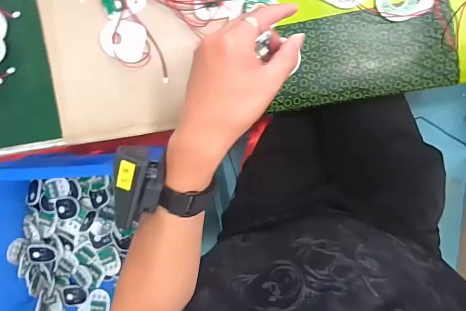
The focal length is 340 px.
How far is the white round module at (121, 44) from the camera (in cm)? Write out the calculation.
Edge pixels: (99, 40), (148, 40)
True span ≈ 6.0 cm
Span in the image = 148 - 99 = 49 px
Depth = focal length × true span / span in the image = 340 × 6.0 / 49 = 41.6 cm
